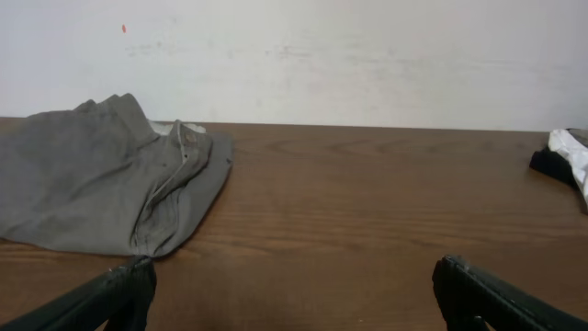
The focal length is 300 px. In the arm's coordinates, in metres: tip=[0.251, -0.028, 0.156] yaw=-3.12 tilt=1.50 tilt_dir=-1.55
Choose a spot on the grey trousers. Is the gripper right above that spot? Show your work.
Grey trousers: pixel (101, 188)
Where the gripper would land: below the picture
Gap right in the picture ≈ -0.209 m
Gap up in the picture ≈ 0.211 m
Picture right, in the arm's axes = (cos(yaw), sin(yaw)) = (cos(-3.12), sin(-3.12)) = (-1.000, -0.022)
Picture up, in the arm's axes = (-sin(yaw), cos(yaw)) = (0.022, -1.000)
Move = gap right × picture right + gap up × picture up = -0.209 × (-1.000, -0.022) + 0.211 × (0.022, -1.000) = (0.214, -0.206) m
Goal = tip + move = (0.251, -0.028) + (0.214, -0.206) = (0.465, -0.234) m
Distance to move = √(0.214² + (-0.206)²) = 0.297 m
Lined up (within 0.02 m)? 0.297 ≥ 0.02, so no
